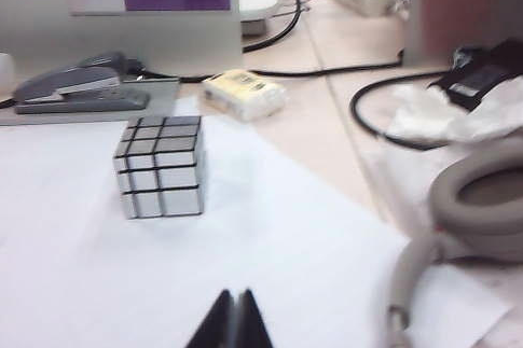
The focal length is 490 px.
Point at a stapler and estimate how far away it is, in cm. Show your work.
Position in the image: (88, 85)
Endpoints: (79, 62), (82, 111)
Span in pixels = √((82 − 79)² + (111 − 62)²) = 49 px
Actual span ≈ 5.2 cm
Depth = focal length × actual span / span in pixels = 490 × 5.2 / 49 = 52.0 cm
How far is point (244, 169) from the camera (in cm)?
42.7
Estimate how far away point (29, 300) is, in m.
0.306
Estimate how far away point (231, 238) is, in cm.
35.0
